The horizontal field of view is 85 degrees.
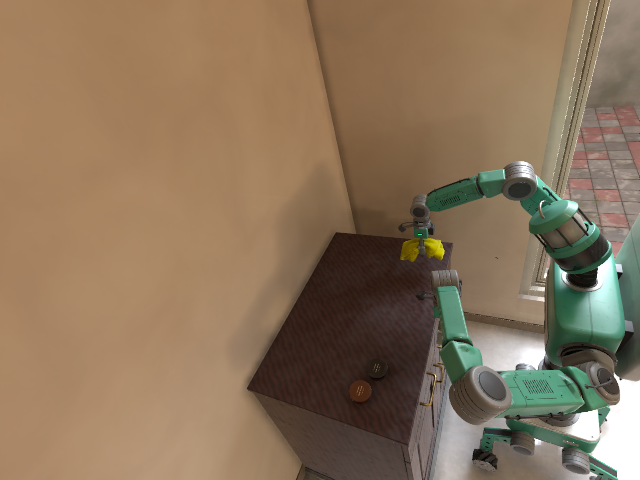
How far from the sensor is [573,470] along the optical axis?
1396 millimetres

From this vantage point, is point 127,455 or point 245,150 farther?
point 245,150

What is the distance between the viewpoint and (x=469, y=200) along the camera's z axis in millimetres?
1239

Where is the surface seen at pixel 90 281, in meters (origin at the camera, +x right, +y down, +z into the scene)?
(-0.506, 0.091, 0.775)

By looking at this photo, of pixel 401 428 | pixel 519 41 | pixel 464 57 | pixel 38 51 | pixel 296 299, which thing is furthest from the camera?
pixel 296 299

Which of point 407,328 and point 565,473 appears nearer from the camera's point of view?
point 407,328

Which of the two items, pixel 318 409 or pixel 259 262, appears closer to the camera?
pixel 318 409

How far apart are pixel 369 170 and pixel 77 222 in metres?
1.42

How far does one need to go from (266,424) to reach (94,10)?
1.48 m

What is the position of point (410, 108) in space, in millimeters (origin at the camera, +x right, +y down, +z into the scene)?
(406, -590, 1576)

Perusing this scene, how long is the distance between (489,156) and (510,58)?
40.7 centimetres

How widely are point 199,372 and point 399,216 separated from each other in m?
1.34

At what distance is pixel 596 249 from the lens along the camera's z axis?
929 millimetres

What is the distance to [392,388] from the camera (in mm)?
1185

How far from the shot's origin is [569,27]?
1.21 metres

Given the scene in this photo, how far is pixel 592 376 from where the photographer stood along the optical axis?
871 millimetres

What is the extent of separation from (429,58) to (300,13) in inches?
21.72

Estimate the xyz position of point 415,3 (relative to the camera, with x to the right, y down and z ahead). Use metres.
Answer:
(0.357, -0.884, 1.313)

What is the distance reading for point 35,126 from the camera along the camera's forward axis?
25.88 inches

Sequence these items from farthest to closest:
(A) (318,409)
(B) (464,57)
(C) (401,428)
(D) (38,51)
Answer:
(B) (464,57) → (A) (318,409) → (C) (401,428) → (D) (38,51)

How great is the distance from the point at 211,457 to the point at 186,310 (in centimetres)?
55.4

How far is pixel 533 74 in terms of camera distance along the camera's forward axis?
131.3 cm

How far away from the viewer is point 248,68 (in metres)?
1.17
